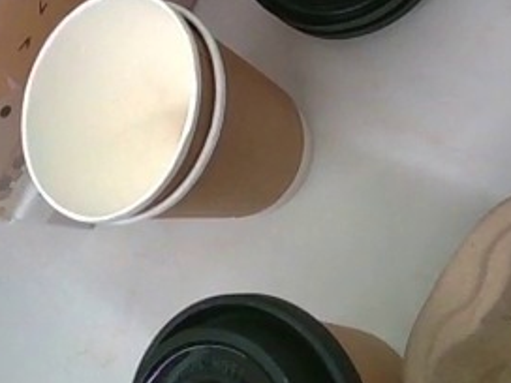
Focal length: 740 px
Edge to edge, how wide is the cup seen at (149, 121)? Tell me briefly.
About 76 millimetres.
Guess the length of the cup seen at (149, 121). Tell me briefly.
Best guess, 113 millimetres.
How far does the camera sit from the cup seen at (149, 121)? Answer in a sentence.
The depth is 260 millimetres.
